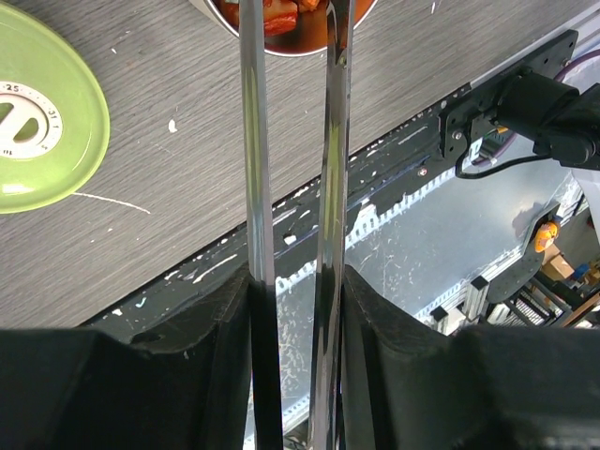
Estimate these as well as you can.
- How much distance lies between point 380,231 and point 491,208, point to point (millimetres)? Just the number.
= 263
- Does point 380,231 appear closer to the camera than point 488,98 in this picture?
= No.
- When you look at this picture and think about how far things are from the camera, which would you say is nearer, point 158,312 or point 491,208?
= point 158,312
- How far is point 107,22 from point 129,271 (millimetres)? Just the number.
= 190
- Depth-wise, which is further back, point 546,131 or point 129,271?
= point 546,131
